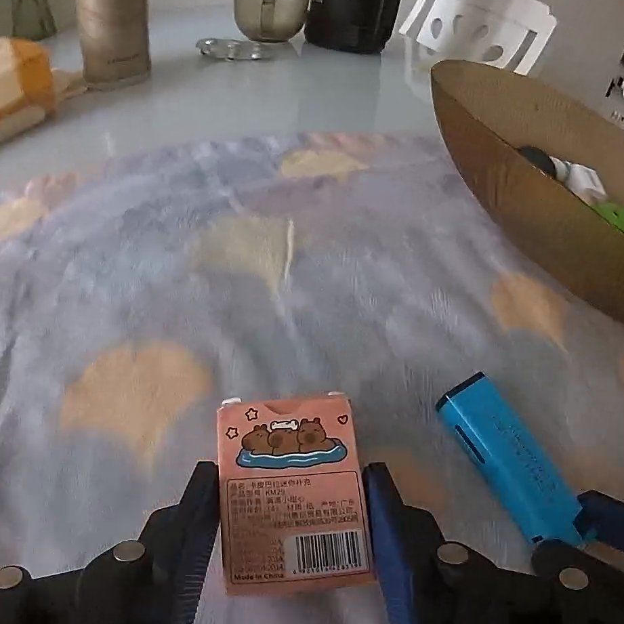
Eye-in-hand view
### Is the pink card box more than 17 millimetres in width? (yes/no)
Yes.

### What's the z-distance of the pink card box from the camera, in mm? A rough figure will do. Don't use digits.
Ninety-nine millimetres.

